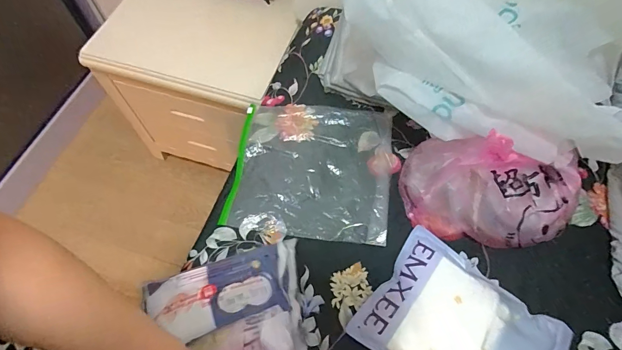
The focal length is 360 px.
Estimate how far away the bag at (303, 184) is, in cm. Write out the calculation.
Endpoints: (220, 214), (388, 214)
Physical span ≈ 30.4 cm
Span in pixels = 388 - 220 = 168 px
Distance from the camera = focal length × physical span / span in pixels = 360 × 30.4 / 168 = 65.1 cm
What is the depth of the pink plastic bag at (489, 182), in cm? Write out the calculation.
Endpoints: (399, 173), (579, 201)
Physical span ≈ 28.7 cm
Span in pixels = √((579 - 399)² + (201 - 173)²) = 182 px
Distance from the camera = focal length × physical span / span in pixels = 360 × 28.7 / 182 = 56.8 cm
